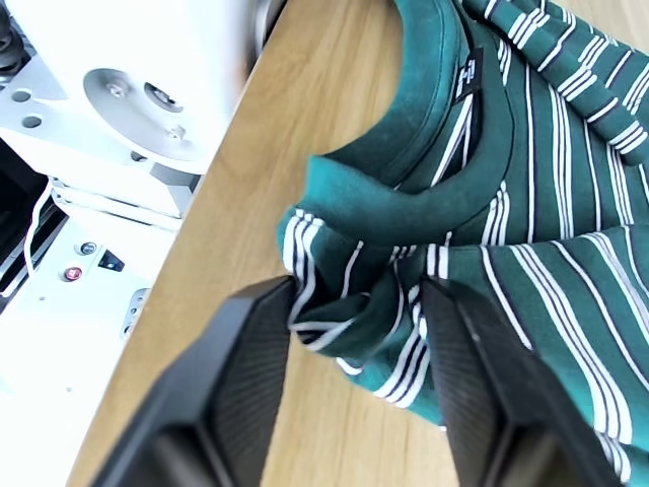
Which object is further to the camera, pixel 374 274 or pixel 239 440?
pixel 374 274

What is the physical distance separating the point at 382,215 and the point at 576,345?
0.261ft

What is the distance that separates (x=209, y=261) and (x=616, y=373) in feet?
0.475

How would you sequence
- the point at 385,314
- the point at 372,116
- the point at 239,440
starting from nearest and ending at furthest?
the point at 239,440 → the point at 385,314 → the point at 372,116

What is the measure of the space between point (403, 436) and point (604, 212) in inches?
5.74

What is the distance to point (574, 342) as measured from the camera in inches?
4.15

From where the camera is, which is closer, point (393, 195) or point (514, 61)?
point (393, 195)

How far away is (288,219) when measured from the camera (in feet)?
0.338

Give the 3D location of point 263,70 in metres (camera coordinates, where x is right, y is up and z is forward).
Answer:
(-0.032, 0.087, 0.141)

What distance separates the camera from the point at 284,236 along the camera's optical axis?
101mm

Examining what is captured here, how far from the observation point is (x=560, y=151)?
15.7 cm

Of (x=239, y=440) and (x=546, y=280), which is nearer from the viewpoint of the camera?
(x=239, y=440)

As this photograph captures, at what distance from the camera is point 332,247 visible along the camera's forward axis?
9.9cm

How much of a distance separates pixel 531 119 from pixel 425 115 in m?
0.067

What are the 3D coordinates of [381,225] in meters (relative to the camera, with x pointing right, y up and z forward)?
(0.017, 0.013, 0.109)

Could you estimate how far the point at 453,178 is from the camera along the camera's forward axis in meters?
0.124

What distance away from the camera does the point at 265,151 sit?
126 mm

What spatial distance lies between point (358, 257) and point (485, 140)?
0.084 meters

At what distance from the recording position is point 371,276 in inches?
4.13

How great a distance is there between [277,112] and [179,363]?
111 millimetres

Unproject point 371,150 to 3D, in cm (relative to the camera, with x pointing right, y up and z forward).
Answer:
(1.6, 4.6, 12.8)

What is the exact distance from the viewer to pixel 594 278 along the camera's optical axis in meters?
0.120

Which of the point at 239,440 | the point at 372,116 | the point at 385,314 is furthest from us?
the point at 372,116
